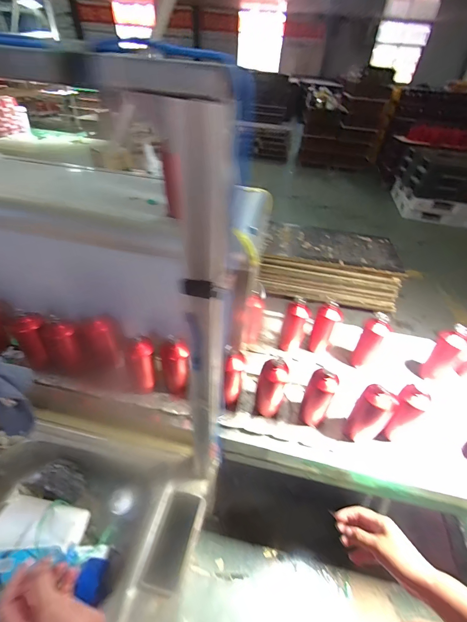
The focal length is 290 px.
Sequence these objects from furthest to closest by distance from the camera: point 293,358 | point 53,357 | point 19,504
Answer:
point 293,358
point 53,357
point 19,504

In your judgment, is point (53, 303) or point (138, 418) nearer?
point (138, 418)

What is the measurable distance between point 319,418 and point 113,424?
574mm

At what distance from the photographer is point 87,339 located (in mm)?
819

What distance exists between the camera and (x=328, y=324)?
3.068 ft

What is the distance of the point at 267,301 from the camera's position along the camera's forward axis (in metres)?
2.374

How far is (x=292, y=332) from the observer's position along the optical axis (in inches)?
37.58

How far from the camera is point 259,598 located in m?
1.030

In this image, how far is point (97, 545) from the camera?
26.80 inches

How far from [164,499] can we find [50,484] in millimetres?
334

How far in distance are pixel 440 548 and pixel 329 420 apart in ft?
2.718

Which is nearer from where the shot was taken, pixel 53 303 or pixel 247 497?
pixel 53 303

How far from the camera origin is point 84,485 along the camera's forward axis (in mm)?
789

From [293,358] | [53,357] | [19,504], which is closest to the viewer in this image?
[19,504]

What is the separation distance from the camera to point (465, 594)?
1.203ft

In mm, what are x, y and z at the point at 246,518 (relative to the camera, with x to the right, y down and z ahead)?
(52, 833, 1167)

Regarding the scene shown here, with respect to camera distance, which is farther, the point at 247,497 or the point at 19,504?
the point at 247,497

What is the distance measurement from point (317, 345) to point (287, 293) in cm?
127.5

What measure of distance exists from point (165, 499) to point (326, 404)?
454 mm

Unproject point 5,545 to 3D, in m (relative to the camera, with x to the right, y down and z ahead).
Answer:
(-0.528, 0.545, 0.673)

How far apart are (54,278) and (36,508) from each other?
0.601 meters

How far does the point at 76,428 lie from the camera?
802mm

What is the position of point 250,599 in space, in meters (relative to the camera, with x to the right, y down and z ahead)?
(0.059, 1.022, 1.026)
